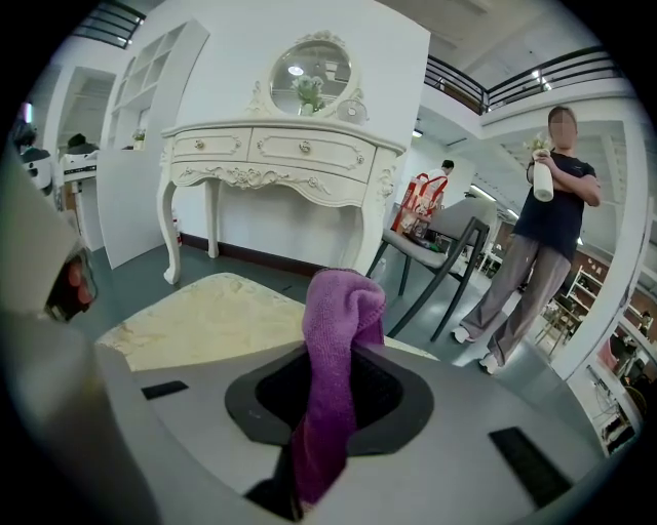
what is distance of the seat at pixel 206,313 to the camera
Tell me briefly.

The z-distance from the camera to the seat at pixel 206,313 is 126 mm.

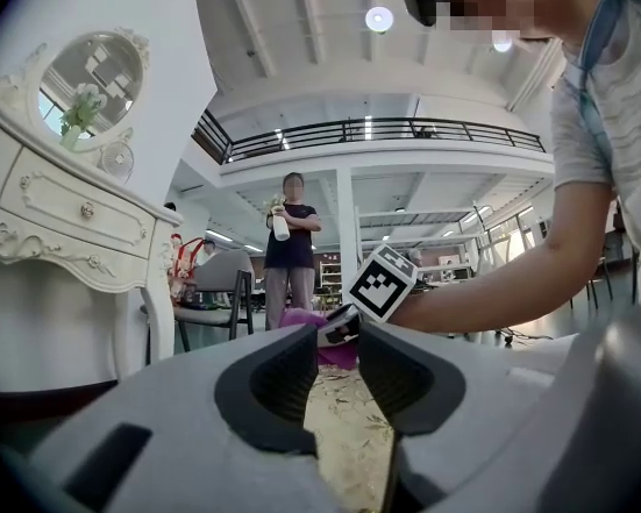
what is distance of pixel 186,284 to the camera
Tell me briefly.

The z-distance from the camera to pixel 186,284 is 762 mm.

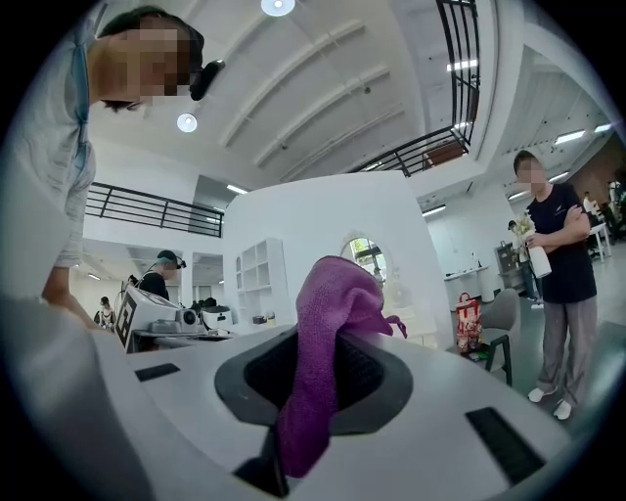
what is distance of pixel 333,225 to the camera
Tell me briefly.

The z-distance from the camera to pixel 333,225 is 1573 mm.

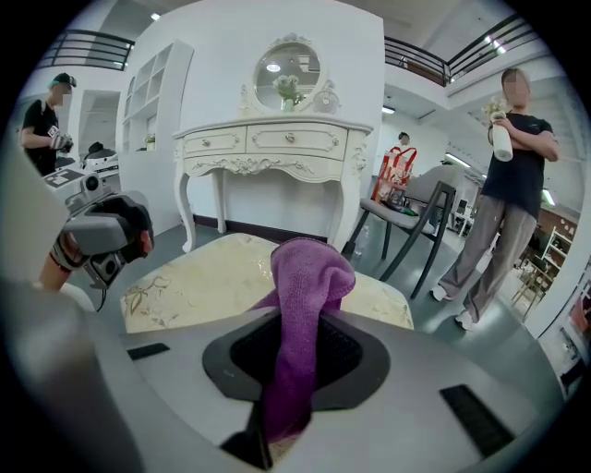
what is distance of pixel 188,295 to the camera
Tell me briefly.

The z-distance from the camera to pixel 188,295 is 123 mm.

